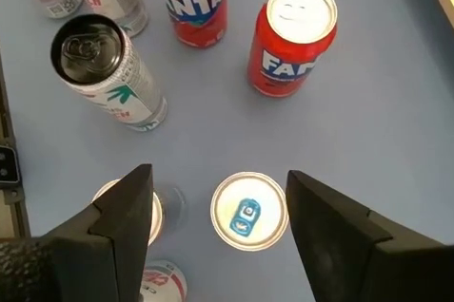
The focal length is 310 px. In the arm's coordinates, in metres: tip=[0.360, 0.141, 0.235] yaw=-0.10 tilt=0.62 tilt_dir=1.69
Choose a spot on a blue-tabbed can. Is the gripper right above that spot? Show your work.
Blue-tabbed can: at (247, 209)
Where the gripper would land: (231, 196)
Offset right in the image ≈ 0.011 m
Offset up in the image ≈ -0.009 m
Image right, in the arm's axes = (cos(yaw), sin(yaw)) = (cos(-0.10), sin(-0.10)) = (0.995, -0.100)
Image up, in the arm's axes = (-sin(yaw), cos(yaw)) = (0.100, 0.995)
Move = offset right × image right + offset up × image up = 0.011 × (0.995, -0.100) + (-0.009) × (0.100, 0.995) = (0.010, -0.010) m
Goal = tip + move = (0.360, 0.141) + (0.010, -0.010) = (0.370, 0.131) m
Distance to move = √(0.010² + (-0.010)²) = 0.014 m
Lined up (within 0.02 m)? 0.014 < 0.02, so yes
